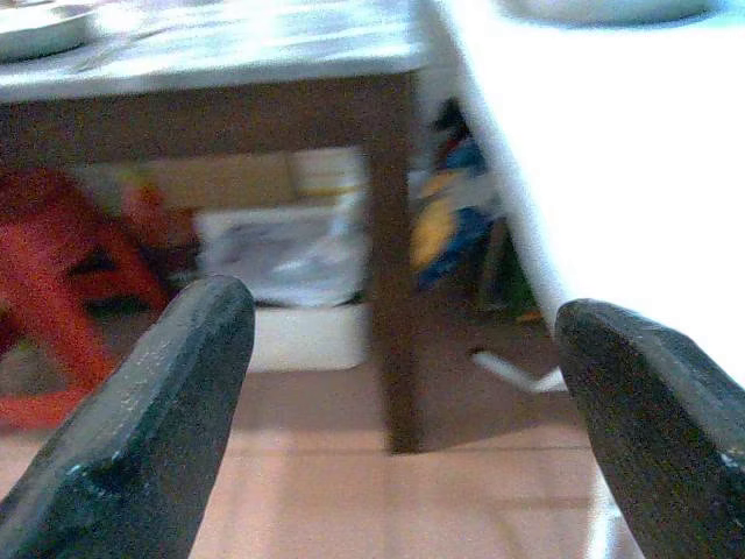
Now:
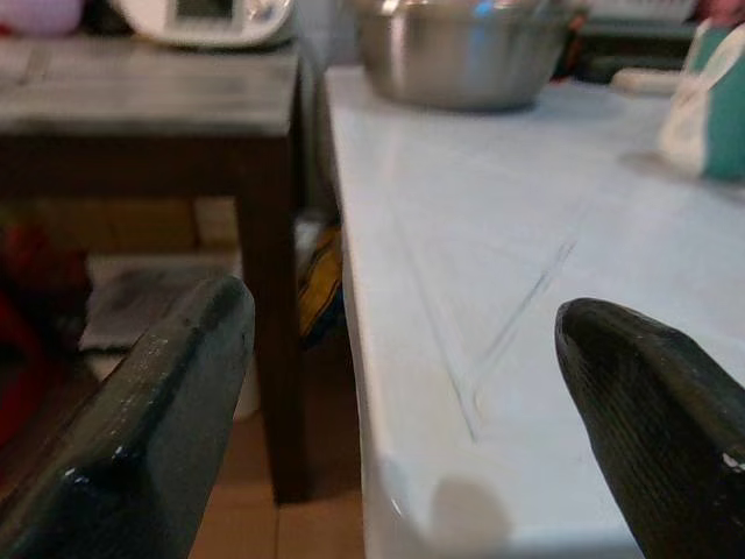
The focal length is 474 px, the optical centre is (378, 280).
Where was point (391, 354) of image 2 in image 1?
hidden
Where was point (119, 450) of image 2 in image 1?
on the gripper
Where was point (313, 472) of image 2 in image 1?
[423, 422]
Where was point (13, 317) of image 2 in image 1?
[139, 273]
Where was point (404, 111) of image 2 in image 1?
[547, 28]
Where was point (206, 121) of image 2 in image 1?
[327, 60]
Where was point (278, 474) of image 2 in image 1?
[391, 425]
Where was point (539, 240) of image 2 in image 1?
out of view
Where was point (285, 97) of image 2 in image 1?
[406, 26]
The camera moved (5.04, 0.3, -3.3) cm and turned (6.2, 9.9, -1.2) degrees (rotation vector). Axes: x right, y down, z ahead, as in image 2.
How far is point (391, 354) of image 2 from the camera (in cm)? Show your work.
Same point in image 1: hidden, so can't triangulate
Depth ≈ 17.4 cm
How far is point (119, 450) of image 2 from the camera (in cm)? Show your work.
Same point in image 1: it moves with the camera, so can't triangulate
Depth ≈ 5.6 cm
